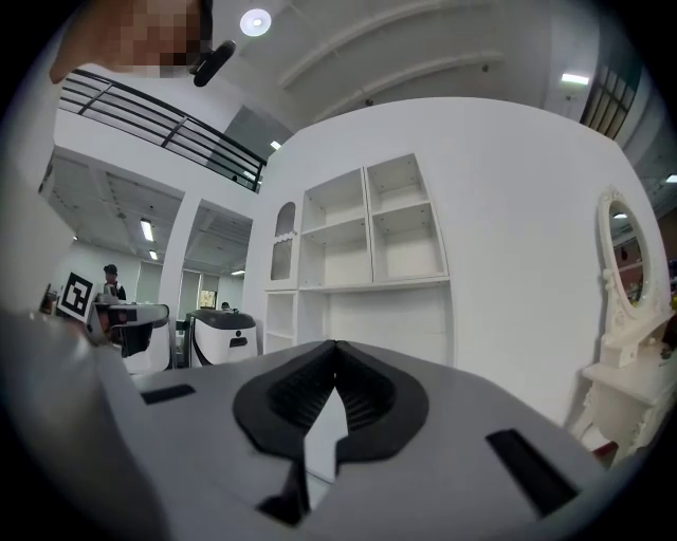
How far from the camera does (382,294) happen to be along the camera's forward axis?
2.865 feet

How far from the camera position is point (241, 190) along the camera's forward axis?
201.1 centimetres

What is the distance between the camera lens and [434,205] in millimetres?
564

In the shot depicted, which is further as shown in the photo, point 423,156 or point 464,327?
point 423,156

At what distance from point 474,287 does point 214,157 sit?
3.397 meters

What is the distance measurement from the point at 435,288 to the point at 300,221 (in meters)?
0.826

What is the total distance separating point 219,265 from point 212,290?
1.804m

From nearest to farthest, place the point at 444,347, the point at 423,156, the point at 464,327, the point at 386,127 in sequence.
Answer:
the point at 464,327, the point at 444,347, the point at 423,156, the point at 386,127

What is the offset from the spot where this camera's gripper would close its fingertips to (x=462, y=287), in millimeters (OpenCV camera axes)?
(529, 42, 458)

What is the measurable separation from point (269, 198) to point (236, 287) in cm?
632.2

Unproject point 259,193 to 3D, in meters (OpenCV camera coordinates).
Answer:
(-1.208, -1.104, 2.199)

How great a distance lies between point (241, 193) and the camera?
2.014 metres

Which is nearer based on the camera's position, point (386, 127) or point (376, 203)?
point (376, 203)

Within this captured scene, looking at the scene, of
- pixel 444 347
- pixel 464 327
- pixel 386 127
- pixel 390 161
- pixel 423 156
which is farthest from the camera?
pixel 386 127

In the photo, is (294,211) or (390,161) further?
(294,211)

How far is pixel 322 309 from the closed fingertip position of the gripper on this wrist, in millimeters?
900

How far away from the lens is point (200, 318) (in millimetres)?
1027

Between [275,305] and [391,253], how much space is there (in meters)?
0.792

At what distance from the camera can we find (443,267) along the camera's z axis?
51.2cm

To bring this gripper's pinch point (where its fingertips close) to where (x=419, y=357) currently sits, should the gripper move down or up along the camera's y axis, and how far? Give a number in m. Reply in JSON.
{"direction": "down", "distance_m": 0.413}

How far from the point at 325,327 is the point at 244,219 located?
6.711ft

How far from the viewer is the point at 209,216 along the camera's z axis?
7.231 feet

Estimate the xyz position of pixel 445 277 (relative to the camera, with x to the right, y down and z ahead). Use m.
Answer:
(0.381, 0.043, 0.499)

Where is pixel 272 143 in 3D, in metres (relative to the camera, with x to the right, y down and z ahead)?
(-1.836, -3.429, 3.640)

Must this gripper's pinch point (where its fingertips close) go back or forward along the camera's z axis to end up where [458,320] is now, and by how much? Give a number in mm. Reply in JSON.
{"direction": "forward", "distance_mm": 423}

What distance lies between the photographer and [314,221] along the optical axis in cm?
102.8

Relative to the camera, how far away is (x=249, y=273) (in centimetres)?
182.9
